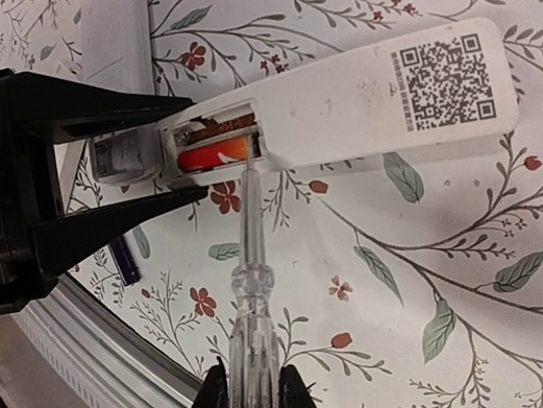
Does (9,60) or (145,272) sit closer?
(145,272)

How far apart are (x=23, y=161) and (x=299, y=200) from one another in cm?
11.5

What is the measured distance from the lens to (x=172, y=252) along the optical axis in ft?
0.641

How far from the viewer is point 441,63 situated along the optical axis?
0.094m

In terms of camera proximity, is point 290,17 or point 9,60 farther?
point 9,60

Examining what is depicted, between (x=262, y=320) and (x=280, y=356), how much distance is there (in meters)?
0.088

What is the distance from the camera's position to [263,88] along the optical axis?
0.128 meters

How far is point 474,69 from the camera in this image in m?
0.090

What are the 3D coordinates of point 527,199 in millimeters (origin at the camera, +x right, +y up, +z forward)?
(94, 1, 107)

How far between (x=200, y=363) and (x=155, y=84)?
167 millimetres

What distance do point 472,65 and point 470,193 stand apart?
48 mm

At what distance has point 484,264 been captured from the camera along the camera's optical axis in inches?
4.65

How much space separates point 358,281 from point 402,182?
45 millimetres

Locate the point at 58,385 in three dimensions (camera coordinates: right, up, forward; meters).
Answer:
(-0.248, -0.218, 0.331)

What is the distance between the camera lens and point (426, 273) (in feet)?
0.426

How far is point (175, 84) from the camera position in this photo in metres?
0.177

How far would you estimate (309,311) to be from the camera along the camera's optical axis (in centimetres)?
15.8

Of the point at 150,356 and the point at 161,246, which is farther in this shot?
the point at 150,356

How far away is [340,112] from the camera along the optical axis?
11.5 cm

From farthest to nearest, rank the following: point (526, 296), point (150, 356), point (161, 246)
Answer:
point (150, 356) > point (161, 246) > point (526, 296)

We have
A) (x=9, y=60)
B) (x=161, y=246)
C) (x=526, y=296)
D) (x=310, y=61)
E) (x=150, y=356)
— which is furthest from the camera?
(x=9, y=60)

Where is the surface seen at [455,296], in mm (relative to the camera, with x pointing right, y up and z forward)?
(73, -37, 125)

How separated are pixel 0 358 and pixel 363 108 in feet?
2.365
